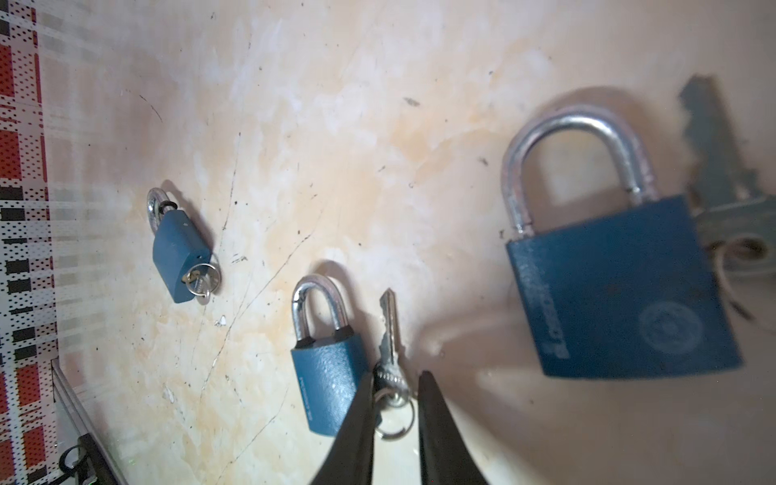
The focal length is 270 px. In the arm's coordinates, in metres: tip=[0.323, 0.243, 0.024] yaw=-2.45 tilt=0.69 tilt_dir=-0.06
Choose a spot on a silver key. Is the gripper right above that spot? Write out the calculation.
Silver key: at (389, 372)
Where the gripper would land: (405, 377)
Error right in the picture ~ -0.008 m
Error up in the picture ~ 0.000 m
Picture right, in the arm's axes = (cos(yaw), sin(yaw)) = (cos(-2.45), sin(-2.45)) = (-0.770, -0.638)
Picture up, in the arm's axes = (-sin(yaw), cos(yaw)) = (0.638, -0.770)
Move = error right * picture right + error up * picture up = -0.008 * (-0.770, -0.638) + 0.000 * (0.638, -0.770) = (0.006, 0.005) m
Target = tip + move = (0.323, 0.243) + (0.006, 0.005) = (0.329, 0.248) m
Length of the move = sqrt(0.006**2 + 0.005**2) = 0.008 m
Lined up (within 0.02 m)? 0.008 < 0.02, so yes
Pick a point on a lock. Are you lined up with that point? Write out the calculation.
Lock: at (615, 278)
Where the gripper would land: (405, 377)
Error right in the picture ~ 0.060 m
Error up in the picture ~ 0.043 m
Picture right, in the arm's axes = (cos(yaw), sin(yaw)) = (cos(-2.45), sin(-2.45)) = (-0.770, -0.638)
Picture up, in the arm's axes = (-sin(yaw), cos(yaw)) = (0.638, -0.770)
Move = error right * picture right + error up * picture up = 0.060 * (-0.770, -0.638) + 0.043 * (0.638, -0.770) = (-0.019, -0.071) m
Target = tip + move = (0.323, 0.243) + (-0.019, -0.071) = (0.304, 0.172) m
Length of the move = sqrt((-0.019)**2 + (-0.071)**2) = 0.073 m
Lined up (within 0.02 m)? 0.073 >= 0.02, so no
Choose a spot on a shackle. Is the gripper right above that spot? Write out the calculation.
Shackle: at (591, 118)
Where the gripper would land: (405, 377)
Error right in the picture ~ 0.056 m
Error up in the picture ~ 0.078 m
Picture right, in the arm's axes = (cos(yaw), sin(yaw)) = (cos(-2.45), sin(-2.45)) = (-0.770, -0.638)
Picture up, in the arm's axes = (-sin(yaw), cos(yaw)) = (0.638, -0.770)
Move = error right * picture right + error up * picture up = 0.056 * (-0.770, -0.638) + 0.078 * (0.638, -0.770) = (0.007, -0.096) m
Target = tip + move = (0.323, 0.243) + (0.007, -0.096) = (0.330, 0.147) m
Length of the move = sqrt(0.007**2 + (-0.096)**2) = 0.096 m
Lined up (within 0.02 m)? 0.096 >= 0.02, so no
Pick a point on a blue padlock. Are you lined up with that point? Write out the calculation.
Blue padlock: at (182, 251)
Where the gripper would land: (405, 377)
Error right in the picture ~ -0.147 m
Error up in the picture ~ 0.042 m
Picture right, in the arm's axes = (cos(yaw), sin(yaw)) = (cos(-2.45), sin(-2.45)) = (-0.770, -0.638)
Picture up, in the arm's axes = (-sin(yaw), cos(yaw)) = (0.638, -0.770)
Move = error right * picture right + error up * picture up = -0.147 * (-0.770, -0.638) + 0.042 * (0.638, -0.770) = (0.140, 0.061) m
Target = tip + move = (0.323, 0.243) + (0.140, 0.061) = (0.463, 0.304) m
Length of the move = sqrt(0.140**2 + 0.061**2) = 0.153 m
Lined up (within 0.02 m)? 0.153 >= 0.02, so no
